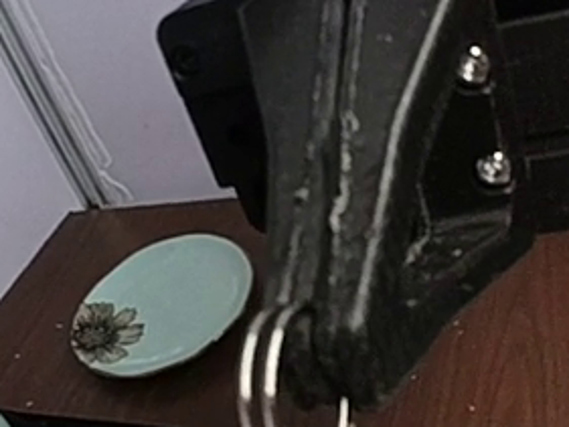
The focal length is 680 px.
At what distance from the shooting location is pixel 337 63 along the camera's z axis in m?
0.106

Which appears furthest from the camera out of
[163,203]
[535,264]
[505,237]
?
[163,203]

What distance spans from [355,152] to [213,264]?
613 mm

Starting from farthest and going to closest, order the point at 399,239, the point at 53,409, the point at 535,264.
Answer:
the point at 53,409
the point at 535,264
the point at 399,239

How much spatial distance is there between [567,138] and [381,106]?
0.206 feet

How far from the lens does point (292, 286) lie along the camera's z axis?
0.084 metres

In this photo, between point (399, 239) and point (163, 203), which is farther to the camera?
point (163, 203)

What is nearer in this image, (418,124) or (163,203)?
(418,124)

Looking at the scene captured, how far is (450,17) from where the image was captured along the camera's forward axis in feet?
0.343

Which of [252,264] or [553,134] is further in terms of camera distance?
[252,264]

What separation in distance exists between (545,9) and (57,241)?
32.61 inches

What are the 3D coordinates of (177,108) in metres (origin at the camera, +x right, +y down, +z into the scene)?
(-0.135, -0.132, 0.841)

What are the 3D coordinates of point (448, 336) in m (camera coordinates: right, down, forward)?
(0.134, 0.101, 0.541)

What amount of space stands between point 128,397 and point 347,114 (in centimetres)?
55.4

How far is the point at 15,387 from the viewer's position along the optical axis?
65.5cm

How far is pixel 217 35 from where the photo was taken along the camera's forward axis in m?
0.140

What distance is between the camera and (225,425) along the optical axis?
53.8 centimetres

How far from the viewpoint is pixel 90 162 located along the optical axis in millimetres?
937

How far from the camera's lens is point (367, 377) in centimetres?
7.9

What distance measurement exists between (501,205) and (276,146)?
5.1cm

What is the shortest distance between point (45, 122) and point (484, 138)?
0.863m

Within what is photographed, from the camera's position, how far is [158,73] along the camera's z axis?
81.4 cm

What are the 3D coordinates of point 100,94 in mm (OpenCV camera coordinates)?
(-243, -157, 865)
